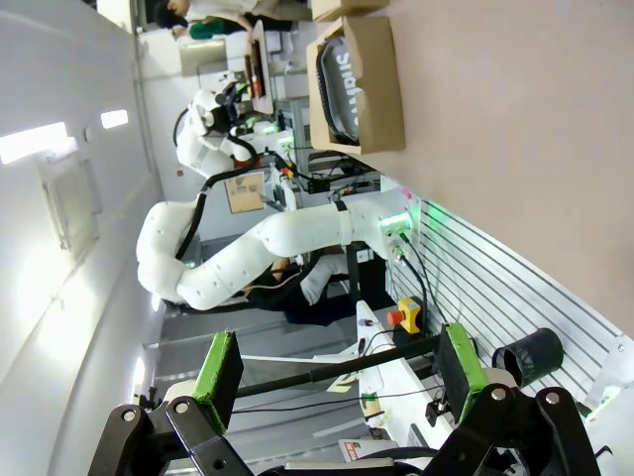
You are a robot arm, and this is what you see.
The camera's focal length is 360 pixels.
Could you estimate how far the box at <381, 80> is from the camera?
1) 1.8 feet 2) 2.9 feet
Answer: 1) 1.8 feet
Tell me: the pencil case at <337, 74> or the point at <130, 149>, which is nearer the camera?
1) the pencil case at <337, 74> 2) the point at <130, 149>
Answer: 1) the pencil case at <337, 74>
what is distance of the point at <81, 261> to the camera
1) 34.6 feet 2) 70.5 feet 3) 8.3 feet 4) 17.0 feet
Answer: 3) 8.3 feet
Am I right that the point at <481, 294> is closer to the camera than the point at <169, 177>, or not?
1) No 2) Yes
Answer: 2) Yes
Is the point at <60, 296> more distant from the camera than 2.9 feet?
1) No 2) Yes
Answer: 2) Yes
